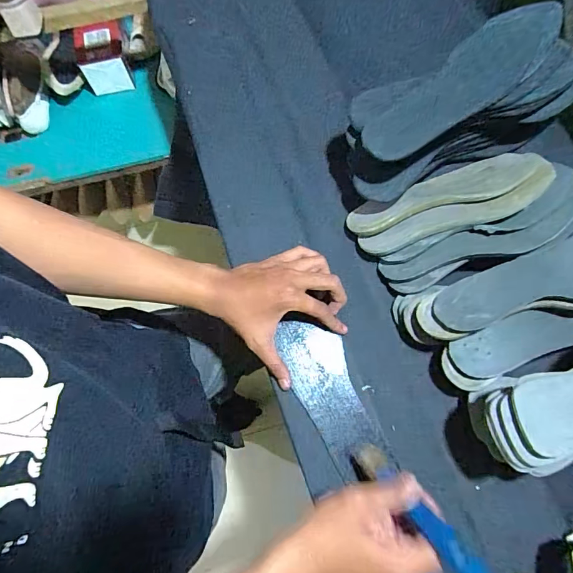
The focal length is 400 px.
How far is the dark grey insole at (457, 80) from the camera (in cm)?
43.5
